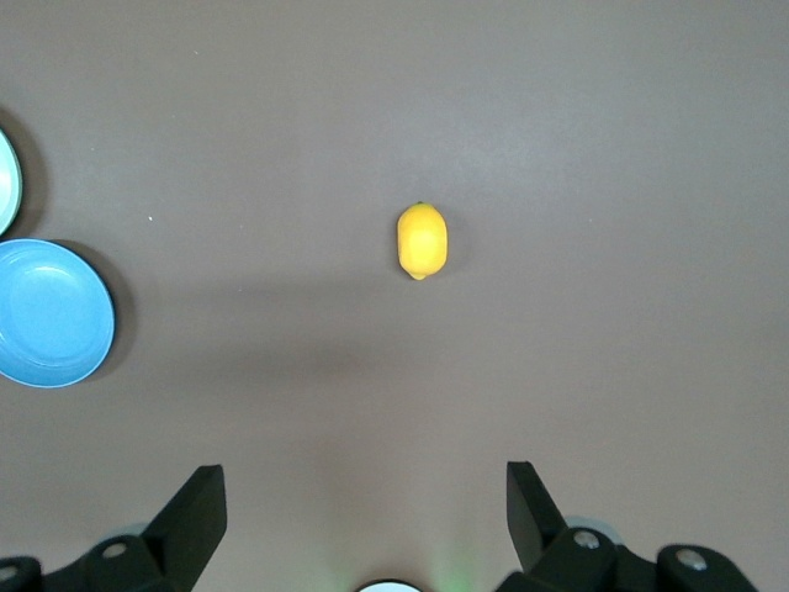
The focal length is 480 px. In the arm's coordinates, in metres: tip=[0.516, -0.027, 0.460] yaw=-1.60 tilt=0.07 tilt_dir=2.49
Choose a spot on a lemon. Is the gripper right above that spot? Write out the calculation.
Lemon: at (421, 225)
Going straight down, the gripper lands at: (400, 282)
Gap right in the image ~ 0.025 m
Gap up in the image ~ 0.074 m
Image right, in the arm's axes = (cos(yaw), sin(yaw)) = (cos(-1.60), sin(-1.60)) = (-0.029, -1.000)
Image up, in the arm's axes = (-sin(yaw), cos(yaw)) = (1.000, -0.029)
Move = gap right * image right + gap up * image up = 0.025 * (-0.029, -1.000) + 0.074 * (1.000, -0.029) = (0.073, -0.027) m
Target = tip + move = (0.516, -0.027) + (0.073, -0.027) = (0.589, -0.054) m
Distance to move = sqrt(0.073**2 + (-0.027)**2) = 0.078 m
Lined up (within 0.02 m)? 0.078 >= 0.02, so no
